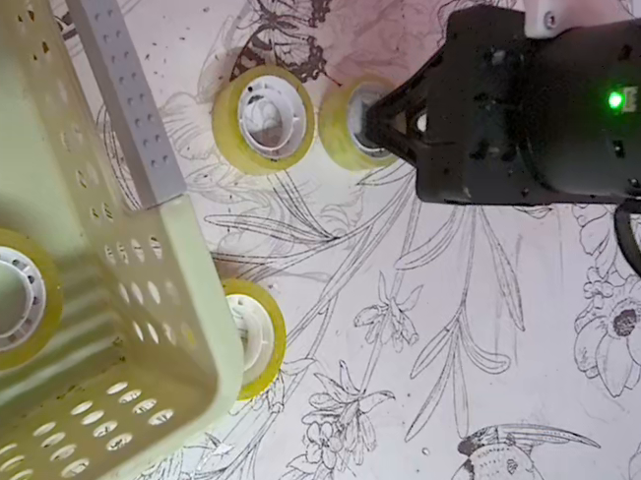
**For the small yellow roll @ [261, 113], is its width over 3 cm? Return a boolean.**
True

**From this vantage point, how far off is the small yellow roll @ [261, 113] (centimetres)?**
Approx. 31.9 cm.

